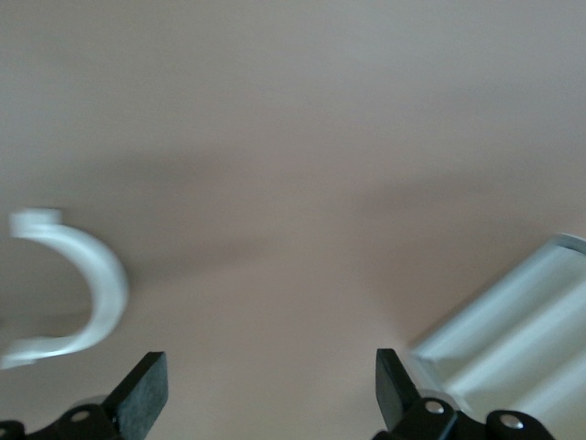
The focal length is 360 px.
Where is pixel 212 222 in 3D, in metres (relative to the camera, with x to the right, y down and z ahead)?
(-0.097, -0.002, 0.413)

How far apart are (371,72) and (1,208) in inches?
16.45

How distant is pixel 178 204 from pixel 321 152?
0.173 m

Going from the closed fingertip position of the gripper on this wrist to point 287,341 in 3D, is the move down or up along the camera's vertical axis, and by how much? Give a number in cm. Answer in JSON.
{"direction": "down", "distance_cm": 10.1}

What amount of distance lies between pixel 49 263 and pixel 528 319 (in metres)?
0.602

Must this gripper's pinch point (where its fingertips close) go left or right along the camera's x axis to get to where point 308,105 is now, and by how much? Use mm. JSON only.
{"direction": "right", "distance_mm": 24}

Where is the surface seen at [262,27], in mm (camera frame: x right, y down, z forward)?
(-33, -196, 351)

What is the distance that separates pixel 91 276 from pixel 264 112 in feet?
0.892

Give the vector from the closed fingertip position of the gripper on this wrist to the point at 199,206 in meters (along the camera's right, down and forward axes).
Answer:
(-0.100, -0.082, 0.240)

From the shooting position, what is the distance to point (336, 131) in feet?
1.315

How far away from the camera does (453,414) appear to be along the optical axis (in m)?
0.101

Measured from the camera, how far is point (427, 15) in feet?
1.223

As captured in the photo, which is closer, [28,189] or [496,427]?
[496,427]

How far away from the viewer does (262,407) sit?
528 mm

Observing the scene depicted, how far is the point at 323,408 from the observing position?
0.551 metres

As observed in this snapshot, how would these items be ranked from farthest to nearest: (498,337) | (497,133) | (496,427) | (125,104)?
(498,337) > (497,133) > (125,104) > (496,427)

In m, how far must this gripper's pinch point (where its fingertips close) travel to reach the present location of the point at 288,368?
0.376

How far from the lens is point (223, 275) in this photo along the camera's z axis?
0.440 meters

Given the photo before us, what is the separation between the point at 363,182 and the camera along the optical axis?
16.85 inches

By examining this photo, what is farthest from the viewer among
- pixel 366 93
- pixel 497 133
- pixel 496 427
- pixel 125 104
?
pixel 497 133

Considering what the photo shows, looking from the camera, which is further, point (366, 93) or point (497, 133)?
point (497, 133)

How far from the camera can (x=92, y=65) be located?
0.337 m

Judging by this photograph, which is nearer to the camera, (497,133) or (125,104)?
(125,104)

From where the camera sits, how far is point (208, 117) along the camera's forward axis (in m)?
0.372

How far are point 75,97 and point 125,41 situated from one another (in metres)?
0.074

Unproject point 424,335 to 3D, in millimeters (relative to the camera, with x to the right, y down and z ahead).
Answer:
(192, 166, 527)

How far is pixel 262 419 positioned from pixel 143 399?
471 mm
